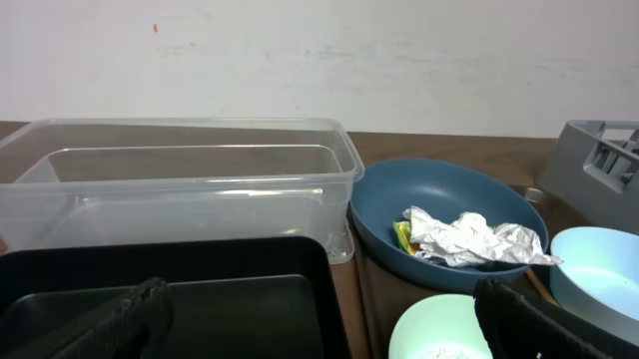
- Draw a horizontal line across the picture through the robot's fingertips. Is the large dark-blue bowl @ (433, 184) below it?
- No.
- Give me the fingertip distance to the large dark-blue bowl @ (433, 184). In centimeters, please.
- 36.2 cm.
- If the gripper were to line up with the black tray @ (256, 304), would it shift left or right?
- Left.
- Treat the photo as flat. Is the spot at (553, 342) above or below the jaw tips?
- Below.
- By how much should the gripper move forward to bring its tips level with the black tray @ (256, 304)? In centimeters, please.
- 13.2 cm.
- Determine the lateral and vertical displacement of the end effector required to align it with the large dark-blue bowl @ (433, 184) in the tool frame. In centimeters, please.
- Right: 14.7 cm, down: 12.0 cm.
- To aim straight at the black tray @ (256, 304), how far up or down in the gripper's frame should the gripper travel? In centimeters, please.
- Down: 14.7 cm.
